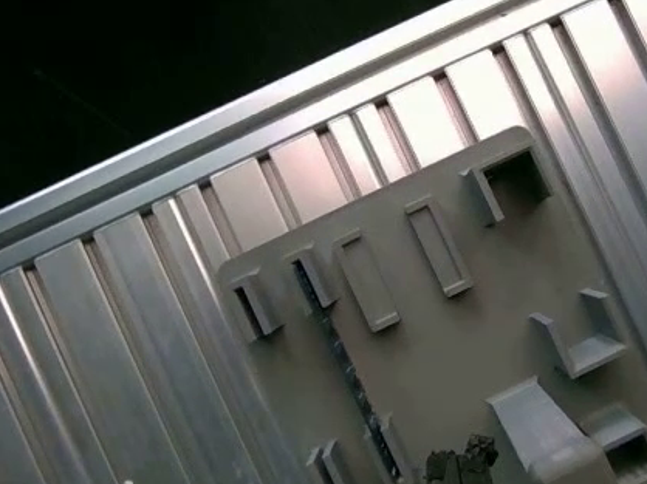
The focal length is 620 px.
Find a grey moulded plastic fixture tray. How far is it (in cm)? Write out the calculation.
Location: (389, 317)
Endpoints: (294, 448), (611, 300)
Apparent size = √((611 - 294)² + (448 - 300)²) = 350 px
True size ≈ 20.4 cm
Distance from the camera = focal length · true size / apparent size = 620 · 20.4 / 350 = 36.1 cm
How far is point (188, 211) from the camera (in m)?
0.374
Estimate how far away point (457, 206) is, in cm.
37.0
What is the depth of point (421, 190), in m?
0.369
